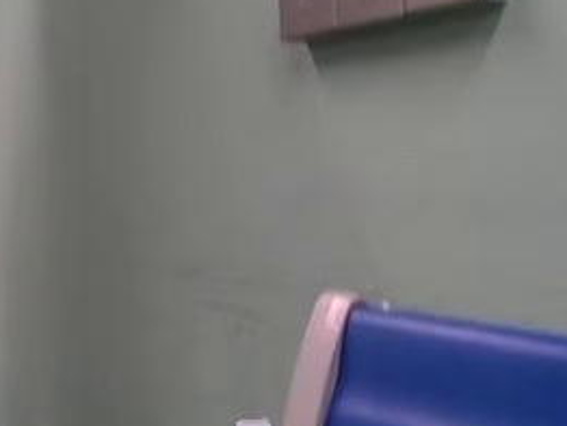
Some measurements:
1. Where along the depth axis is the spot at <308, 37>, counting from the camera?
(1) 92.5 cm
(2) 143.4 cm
(1) 92.5 cm
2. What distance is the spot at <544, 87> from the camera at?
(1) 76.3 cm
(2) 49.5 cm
(1) 76.3 cm
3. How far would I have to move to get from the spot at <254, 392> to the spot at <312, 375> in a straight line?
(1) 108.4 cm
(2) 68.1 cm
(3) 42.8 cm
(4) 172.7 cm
(2) 68.1 cm
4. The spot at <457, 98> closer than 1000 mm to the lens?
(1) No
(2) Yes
(2) Yes
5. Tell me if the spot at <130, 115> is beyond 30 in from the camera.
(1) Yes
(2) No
(1) Yes
